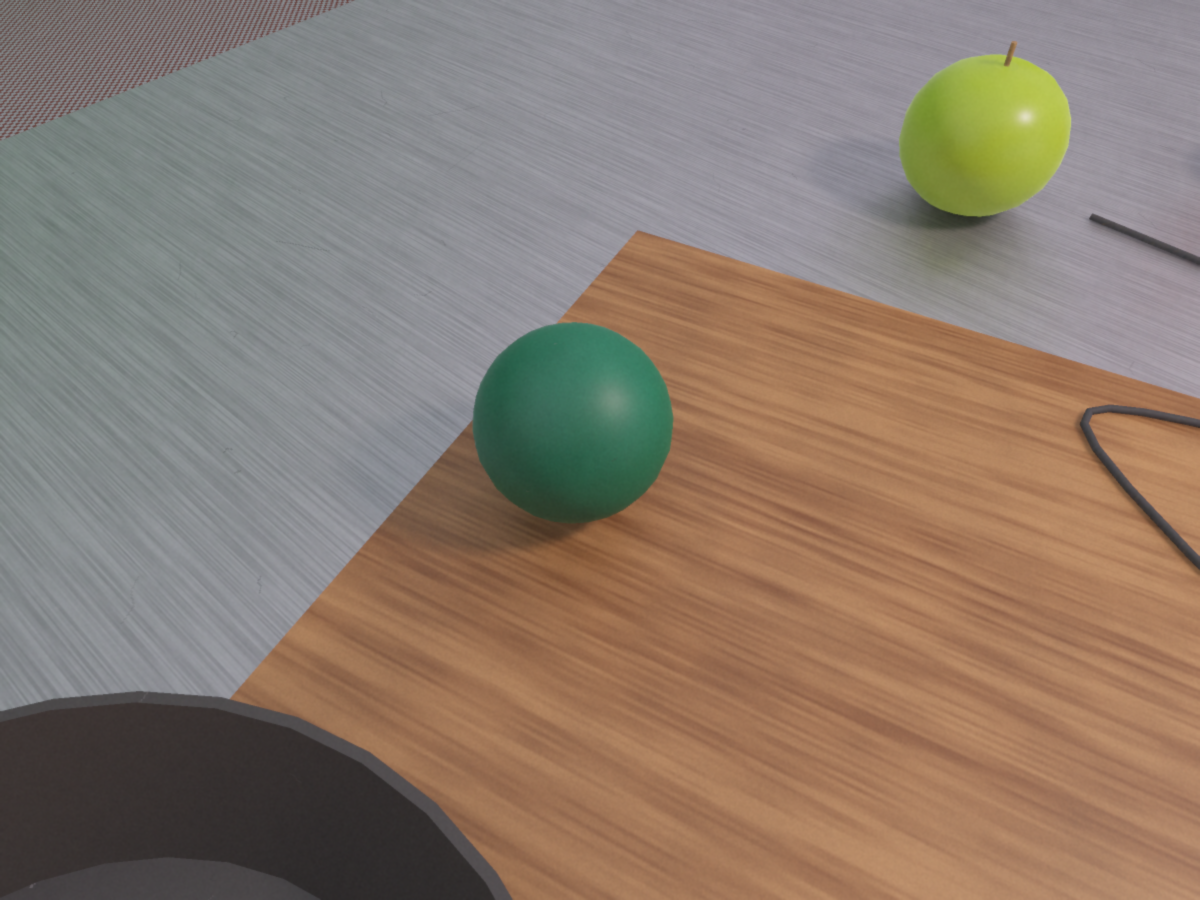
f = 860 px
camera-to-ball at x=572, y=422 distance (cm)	25.6
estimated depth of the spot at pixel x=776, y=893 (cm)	22.4
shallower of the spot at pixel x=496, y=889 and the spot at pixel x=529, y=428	spot at pixel x=496, y=889
